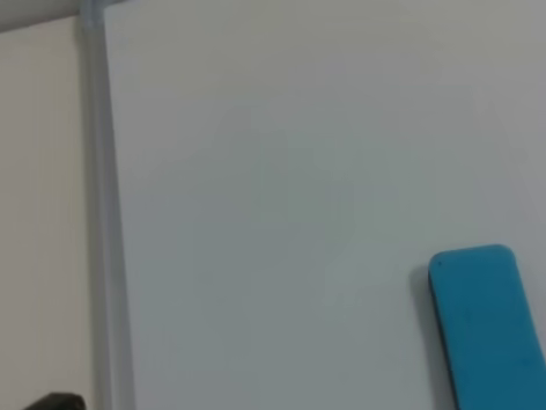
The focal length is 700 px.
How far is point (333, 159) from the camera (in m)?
0.46
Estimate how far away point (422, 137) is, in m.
0.46
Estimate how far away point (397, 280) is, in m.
0.42
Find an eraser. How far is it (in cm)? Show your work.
Location: (494, 339)
Endpoints: (444, 353), (535, 332)
Apparent span = sqrt((535 - 444)**2 + (353 - 332)**2) = 93 px
Physical span ~ 5.2 cm
Depth = focal length * physical span / apparent span = 700 * 5.2 / 93 = 39.1 cm
